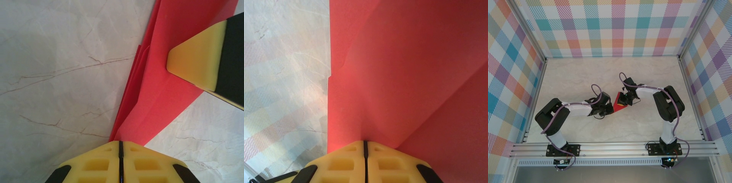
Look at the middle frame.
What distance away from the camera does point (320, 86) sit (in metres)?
0.093

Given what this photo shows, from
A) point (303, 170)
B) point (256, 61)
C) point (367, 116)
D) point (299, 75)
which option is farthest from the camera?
point (256, 61)

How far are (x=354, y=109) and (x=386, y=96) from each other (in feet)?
0.074

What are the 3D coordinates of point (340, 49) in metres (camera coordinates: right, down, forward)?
(-0.012, -0.020, 0.071)

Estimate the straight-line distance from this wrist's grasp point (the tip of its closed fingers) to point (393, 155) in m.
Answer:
0.026

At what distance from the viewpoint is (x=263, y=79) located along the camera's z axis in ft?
0.437

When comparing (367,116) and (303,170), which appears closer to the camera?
(303,170)

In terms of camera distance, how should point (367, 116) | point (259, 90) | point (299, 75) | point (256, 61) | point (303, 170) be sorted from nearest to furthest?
point (303, 170) < point (367, 116) < point (299, 75) < point (256, 61) < point (259, 90)

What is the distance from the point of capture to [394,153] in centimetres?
7.2

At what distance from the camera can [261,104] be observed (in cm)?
16.5

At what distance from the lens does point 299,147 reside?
0.159 m

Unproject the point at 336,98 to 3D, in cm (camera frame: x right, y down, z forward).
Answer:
(-1.6, 0.4, 8.7)

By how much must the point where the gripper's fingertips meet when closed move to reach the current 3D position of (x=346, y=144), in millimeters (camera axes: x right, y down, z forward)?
(-14, 0, 8)

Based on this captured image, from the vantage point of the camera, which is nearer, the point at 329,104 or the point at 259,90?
the point at 329,104

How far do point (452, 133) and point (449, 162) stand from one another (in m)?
0.015

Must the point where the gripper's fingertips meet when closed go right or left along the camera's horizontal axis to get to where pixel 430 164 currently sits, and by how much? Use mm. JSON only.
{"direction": "right", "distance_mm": 29}

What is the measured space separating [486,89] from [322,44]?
0.071 metres

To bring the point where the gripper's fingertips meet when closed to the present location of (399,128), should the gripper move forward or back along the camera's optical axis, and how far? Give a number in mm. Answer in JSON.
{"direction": "back", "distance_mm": 21}

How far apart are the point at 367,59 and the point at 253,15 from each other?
9.1cm

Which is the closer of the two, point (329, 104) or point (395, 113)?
point (395, 113)

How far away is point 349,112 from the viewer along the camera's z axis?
8.6 cm

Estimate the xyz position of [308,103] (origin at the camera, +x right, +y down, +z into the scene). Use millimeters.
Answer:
(-40, 8, 109)

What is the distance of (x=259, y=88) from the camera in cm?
14.9

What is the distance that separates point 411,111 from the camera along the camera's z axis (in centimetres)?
6.4

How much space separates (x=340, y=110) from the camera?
90mm

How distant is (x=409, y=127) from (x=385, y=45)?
1.47 inches

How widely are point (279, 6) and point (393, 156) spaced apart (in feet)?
0.323
